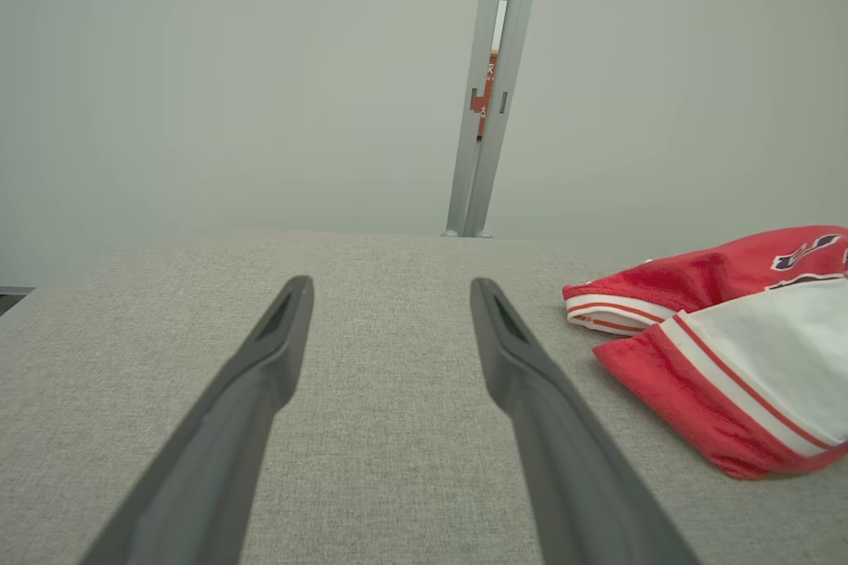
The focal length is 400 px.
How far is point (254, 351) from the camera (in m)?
0.080
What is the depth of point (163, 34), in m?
0.595
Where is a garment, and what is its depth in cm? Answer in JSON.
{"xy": [762, 371], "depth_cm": 20.8}
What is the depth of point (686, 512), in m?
0.191
